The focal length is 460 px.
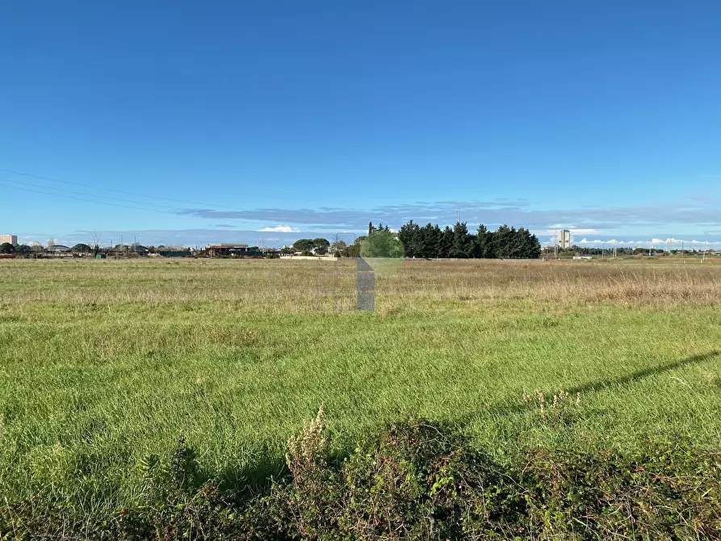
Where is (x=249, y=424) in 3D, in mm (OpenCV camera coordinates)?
(-1187, 1638, 4867)

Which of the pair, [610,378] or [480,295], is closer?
[610,378]

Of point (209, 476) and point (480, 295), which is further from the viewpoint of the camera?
point (480, 295)

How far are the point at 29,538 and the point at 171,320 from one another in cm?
1056

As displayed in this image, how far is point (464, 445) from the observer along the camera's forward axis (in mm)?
3076

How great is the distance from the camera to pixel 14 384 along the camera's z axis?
21.2ft

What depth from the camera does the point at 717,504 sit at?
2.40 m

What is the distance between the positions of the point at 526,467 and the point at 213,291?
20.1 metres

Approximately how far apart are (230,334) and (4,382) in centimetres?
422

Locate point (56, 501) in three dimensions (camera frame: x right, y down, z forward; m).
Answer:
(-2.01, 1.53, 3.02)

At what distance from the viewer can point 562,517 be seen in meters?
2.44

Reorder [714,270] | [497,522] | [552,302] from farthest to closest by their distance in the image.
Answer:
[714,270], [552,302], [497,522]

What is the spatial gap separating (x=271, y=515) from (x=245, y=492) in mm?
962

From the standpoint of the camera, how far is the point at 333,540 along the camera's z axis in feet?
8.13

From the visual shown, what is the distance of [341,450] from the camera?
13.4ft

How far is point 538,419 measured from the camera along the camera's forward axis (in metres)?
4.86

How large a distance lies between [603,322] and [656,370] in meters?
5.44

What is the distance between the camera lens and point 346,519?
2.48 meters

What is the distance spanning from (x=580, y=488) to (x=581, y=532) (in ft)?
0.84

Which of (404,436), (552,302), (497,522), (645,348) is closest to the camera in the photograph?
(497,522)

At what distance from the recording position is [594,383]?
21.0 feet

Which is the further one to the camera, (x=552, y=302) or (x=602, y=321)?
(x=552, y=302)

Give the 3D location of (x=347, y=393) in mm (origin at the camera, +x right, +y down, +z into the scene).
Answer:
(-171, 1634, 6066)
